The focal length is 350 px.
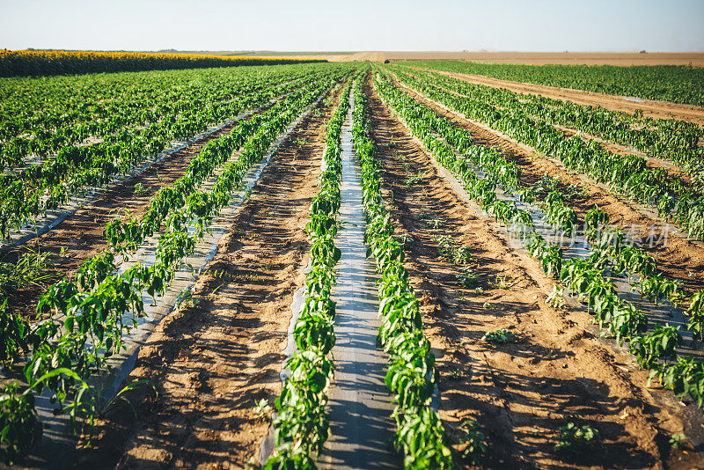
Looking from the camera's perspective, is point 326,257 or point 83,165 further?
point 83,165

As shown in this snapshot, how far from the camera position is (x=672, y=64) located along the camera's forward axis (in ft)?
245

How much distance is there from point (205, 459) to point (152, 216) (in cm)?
572

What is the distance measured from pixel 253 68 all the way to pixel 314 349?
77991 mm

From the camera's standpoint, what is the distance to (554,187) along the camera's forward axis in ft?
40.9

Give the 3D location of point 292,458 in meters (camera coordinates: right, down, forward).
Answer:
(-0.52, 1.95, 3.06)

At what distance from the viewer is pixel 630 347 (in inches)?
200

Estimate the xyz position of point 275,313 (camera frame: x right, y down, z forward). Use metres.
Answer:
(-1.36, 1.39, 6.20)

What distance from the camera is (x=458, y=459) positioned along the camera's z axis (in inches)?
151

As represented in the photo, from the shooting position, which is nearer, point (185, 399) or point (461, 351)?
point (185, 399)

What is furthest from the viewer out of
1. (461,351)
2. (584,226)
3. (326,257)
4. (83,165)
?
(83,165)

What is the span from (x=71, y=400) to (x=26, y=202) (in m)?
6.15

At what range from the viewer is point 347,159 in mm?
14477

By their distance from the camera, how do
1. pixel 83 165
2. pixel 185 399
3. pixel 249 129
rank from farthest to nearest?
pixel 249 129, pixel 83 165, pixel 185 399

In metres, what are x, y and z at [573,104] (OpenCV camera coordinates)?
(16.69, -9.85, 26.45)

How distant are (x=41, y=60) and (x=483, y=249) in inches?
2124

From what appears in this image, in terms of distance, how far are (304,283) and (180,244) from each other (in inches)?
97.6

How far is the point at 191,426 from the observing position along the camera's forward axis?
4215mm

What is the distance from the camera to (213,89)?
32.3 meters

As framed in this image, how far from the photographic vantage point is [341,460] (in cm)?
380

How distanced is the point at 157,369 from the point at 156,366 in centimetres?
6

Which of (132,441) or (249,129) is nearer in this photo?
(132,441)

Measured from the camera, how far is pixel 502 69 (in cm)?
6981
